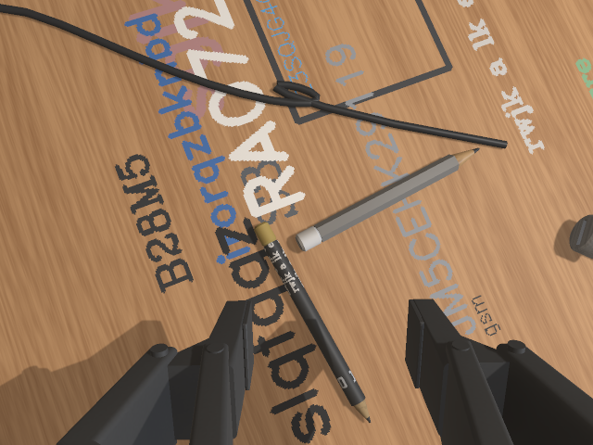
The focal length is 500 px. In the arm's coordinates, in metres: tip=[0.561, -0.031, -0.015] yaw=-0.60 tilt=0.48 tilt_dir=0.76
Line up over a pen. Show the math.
Pen: at (312, 319)
Spot straight below the gripper: (312, 325)
Offset right in the image ~ 0.001 m
Offset up in the image ~ 0.003 m
Image right, in the arm's axes = (cos(yaw), sin(yaw)) = (cos(-0.60), sin(-0.60)) = (0.825, -0.565)
Image up, in the arm's axes = (-sin(yaw), cos(yaw)) = (0.565, 0.825)
Move = offset right * image right + offset up * image up = 0.001 * (0.825, -0.565) + 0.003 * (0.565, 0.825) = (0.003, 0.002) m
Goal = tip + move = (0.561, -0.031) + (0.003, 0.002) = (0.564, -0.029) m
Length of the move = sqrt(0.003**2 + 0.002**2) = 0.004 m
Lined up to begin with (within 0.02 m)? 0.004 < 0.02, so yes
